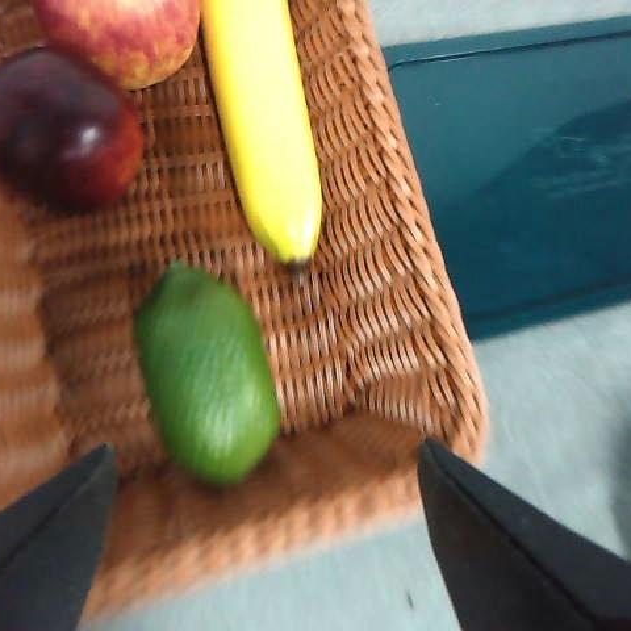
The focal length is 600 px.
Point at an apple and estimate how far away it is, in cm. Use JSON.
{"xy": [122, 28], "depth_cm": 23.4}
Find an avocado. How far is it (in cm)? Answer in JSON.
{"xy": [207, 373], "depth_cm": 21.7}
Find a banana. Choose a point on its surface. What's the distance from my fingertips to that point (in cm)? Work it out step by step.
Where the fingertips would meet: pixel (273, 459), depth ≈ 12.3 cm
Banana: pixel (262, 118), depth ≈ 25.8 cm
Ahead = object depth - fingertip depth = 25.8 - 12.3 = 13.5 cm
Right of the fingertips ≈ -0.4 cm
Down from the fingertips ≈ -11.5 cm
Total distance = √(ahead² + right² + down²) = √(13.5² + (-0.4)² + (-11.5)²) = 17.7 cm
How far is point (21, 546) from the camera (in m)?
0.09
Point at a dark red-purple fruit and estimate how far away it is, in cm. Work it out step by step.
Position in the image: (54, 126)
Edge pixels: (21, 191), (98, 69)
Apparent span = √((98 - 21)² + (191 - 69)²) = 144 px
Real span ≈ 5.6 cm
Depth = focal length · real span / apparent span = 600 · 5.6 / 144 = 23.3 cm
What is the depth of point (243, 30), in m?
0.26
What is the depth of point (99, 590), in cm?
20.0
